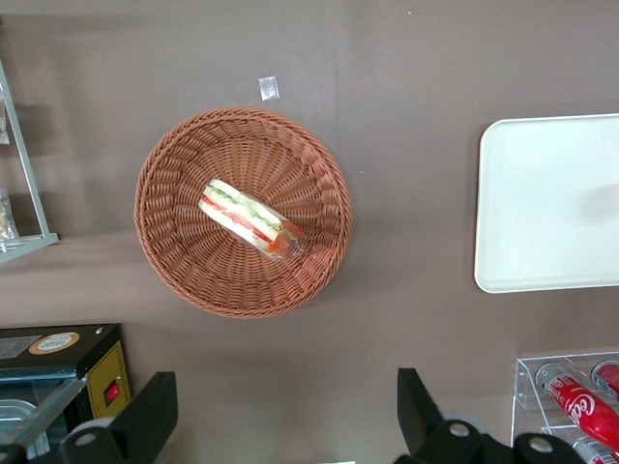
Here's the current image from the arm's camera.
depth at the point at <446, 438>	10 cm
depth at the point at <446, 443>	10 cm
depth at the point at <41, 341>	55 cm
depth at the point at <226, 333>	61 cm
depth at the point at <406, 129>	54 cm
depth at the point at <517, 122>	54 cm
